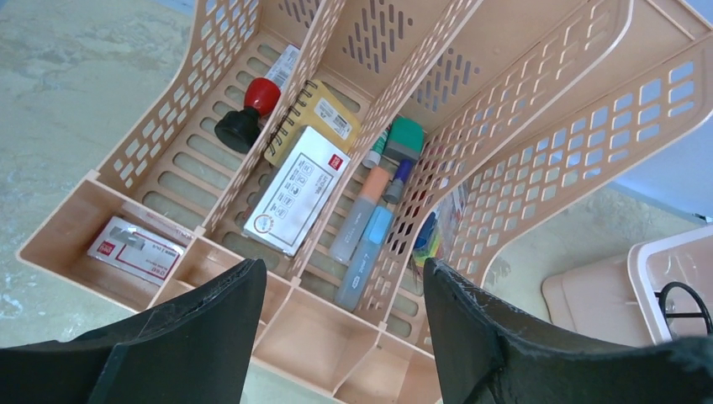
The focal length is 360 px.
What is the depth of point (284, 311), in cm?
32.4
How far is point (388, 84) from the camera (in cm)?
40.6
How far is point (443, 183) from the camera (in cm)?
33.8
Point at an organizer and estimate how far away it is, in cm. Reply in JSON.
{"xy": [551, 88], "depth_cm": 24.5}
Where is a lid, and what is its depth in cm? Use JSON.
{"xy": [377, 180], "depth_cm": 40.5}
